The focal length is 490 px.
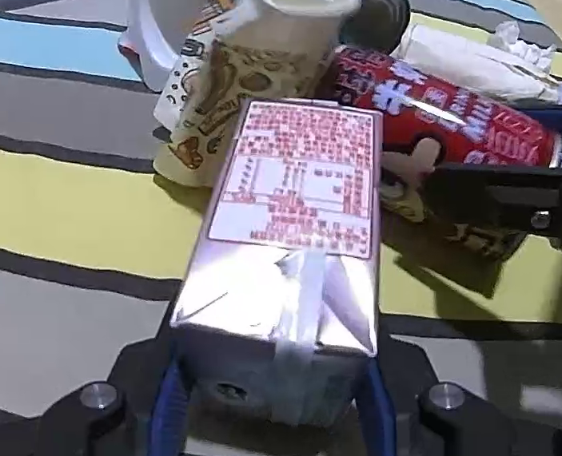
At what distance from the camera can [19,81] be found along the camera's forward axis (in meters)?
0.193

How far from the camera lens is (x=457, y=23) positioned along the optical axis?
0.326 m

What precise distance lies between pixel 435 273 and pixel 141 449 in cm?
12.3

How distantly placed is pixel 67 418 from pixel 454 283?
0.133 m

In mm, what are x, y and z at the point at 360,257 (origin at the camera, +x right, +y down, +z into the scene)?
(16, 6, 98)

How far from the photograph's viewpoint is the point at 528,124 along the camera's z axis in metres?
0.144

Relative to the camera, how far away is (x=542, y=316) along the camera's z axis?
0.527 feet

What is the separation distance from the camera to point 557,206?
10.6 centimetres

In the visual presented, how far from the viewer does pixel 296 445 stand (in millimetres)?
118

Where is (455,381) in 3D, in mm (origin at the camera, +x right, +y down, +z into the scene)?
(53, 48, 139)

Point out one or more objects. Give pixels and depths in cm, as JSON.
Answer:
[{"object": "small silver-and-pink drink carton", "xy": [289, 221], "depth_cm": 10.1}]

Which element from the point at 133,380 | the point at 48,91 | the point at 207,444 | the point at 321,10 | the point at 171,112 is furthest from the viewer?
the point at 48,91

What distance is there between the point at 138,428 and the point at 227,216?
47mm

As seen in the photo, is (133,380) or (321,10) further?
(321,10)

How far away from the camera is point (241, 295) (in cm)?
9.4

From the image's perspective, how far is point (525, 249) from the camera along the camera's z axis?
0.182m

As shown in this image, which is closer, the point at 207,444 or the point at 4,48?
the point at 207,444
